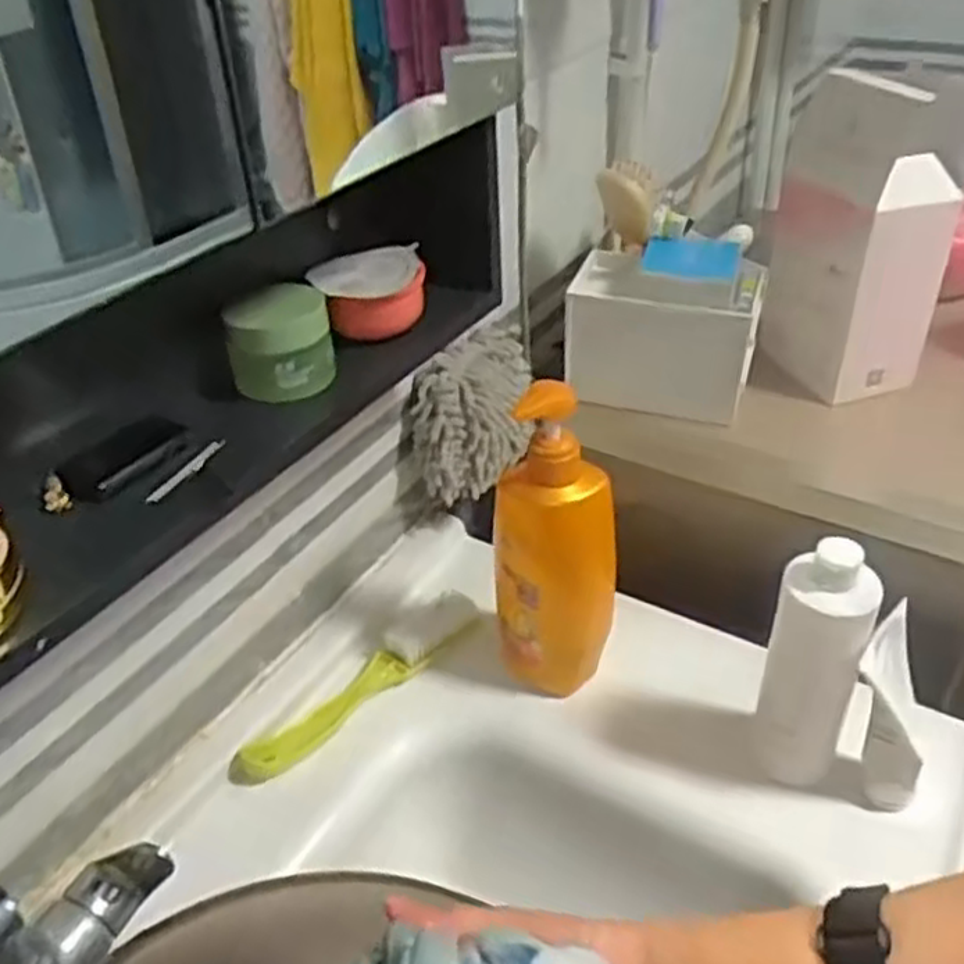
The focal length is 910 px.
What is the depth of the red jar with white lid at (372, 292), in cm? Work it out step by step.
Opposite edges: (305, 277), (425, 277)
Physical size parallel to the image plane ≈ 8.1 cm
Size in the image = 425 - 305 = 120 px
Distance from the camera = focal length · physical size / size in the image = 910 · 8.1 / 120 = 61.4 cm
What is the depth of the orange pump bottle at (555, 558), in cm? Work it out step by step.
Opposite edges: (555, 379), (555, 697)
Physical size parallel to the image plane ≈ 23.2 cm
Size in the image = 697 - 379 = 318 px
Distance from the camera = focal length · physical size / size in the image = 910 · 23.2 / 318 = 66.4 cm
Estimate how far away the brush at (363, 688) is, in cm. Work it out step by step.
Opposite edges: (242, 784), (471, 609)
Physical size parallel to the image plane ≈ 23.3 cm
Size in the image = √((471 - 242)² + (784 - 609)²) = 288 px
Distance from the camera = focal length · physical size / size in the image = 910 · 23.3 / 288 = 73.6 cm
